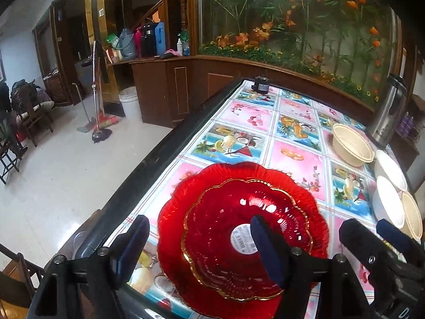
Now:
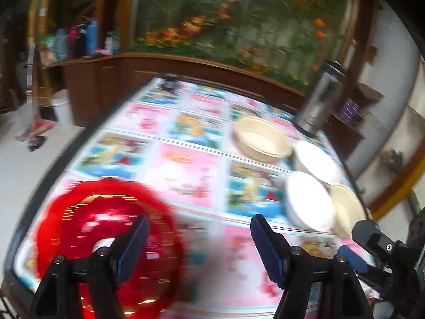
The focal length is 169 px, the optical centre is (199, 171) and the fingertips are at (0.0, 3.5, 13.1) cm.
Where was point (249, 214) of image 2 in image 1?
[351, 209]
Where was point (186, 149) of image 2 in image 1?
[295, 148]
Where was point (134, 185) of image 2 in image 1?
[276, 173]
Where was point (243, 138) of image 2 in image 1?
[342, 144]
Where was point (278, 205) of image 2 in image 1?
[367, 205]
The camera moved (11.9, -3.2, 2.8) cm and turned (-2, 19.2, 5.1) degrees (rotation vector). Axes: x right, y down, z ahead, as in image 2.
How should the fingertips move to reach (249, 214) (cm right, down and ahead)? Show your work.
In image 1: (351, 209)
Lens distortion: too large to triangulate
Estimated depth ~ 27.6 cm
Right of the camera ~ 8.7 cm
Down from the camera ~ 7.3 cm
Offset = (right, down, depth) - fingertips = (8.7, 7.3, 27.6) - (0.0, 3.5, 13.1) = (8.7, 3.8, 14.5) cm
Would closing now pinch that exact spot? no
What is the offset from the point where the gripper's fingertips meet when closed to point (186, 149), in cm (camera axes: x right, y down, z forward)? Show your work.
In image 1: (295, 148)
Lens distortion: too large to triangulate
Estimated depth ~ 35.2 cm
Right of the camera = (x - centre x) * depth / focal length = (186 - 199) * 35.2 / 169 = -2.7 cm
Down from the camera = (y - centre y) * depth / focal length = (149 - 171) * 35.2 / 169 = -4.6 cm
Offset = (right, down, depth) - fingertips = (-2.7, -4.6, 35.2) - (0.0, 3.5, 13.1) = (-2.7, -8.1, 22.1) cm
Would closing now pinch that exact spot? no
